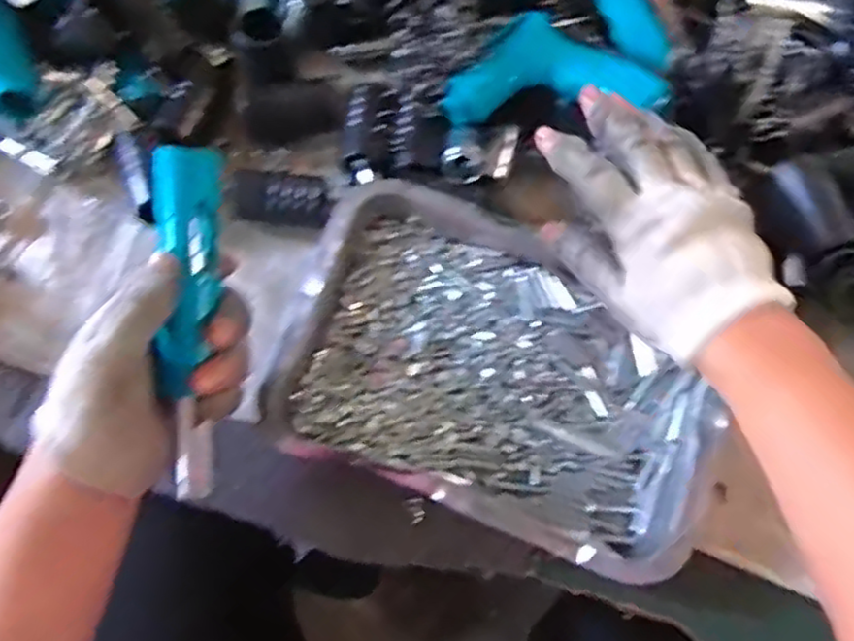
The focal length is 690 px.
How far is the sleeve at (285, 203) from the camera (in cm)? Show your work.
Opposite edges: (226, 194), (332, 203)
Physical span ≈ 7.0 cm
Apparent span = √((332 - 226)² + (203 - 194)²) = 106 px
Depth = focal length × physical span / apparent span = 690 × 7.0 / 106 = 45.6 cm
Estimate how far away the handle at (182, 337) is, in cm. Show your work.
Opposite edges: (186, 146), (186, 499)
Physical span ≈ 17.3 cm
Apparent span = 499 - 146 = 353 px
Depth = focal length × physical span / apparent span = 690 × 17.3 / 353 = 33.8 cm
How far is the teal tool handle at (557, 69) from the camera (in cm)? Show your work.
Opposite edges: (448, 81), (666, 61)
Physical span ≈ 14.2 cm
Apparent span = √((666 - 448)² + (81 - 61)²) = 219 px
Depth = focal length × physical span / apparent span = 690 × 14.2 / 219 = 44.7 cm
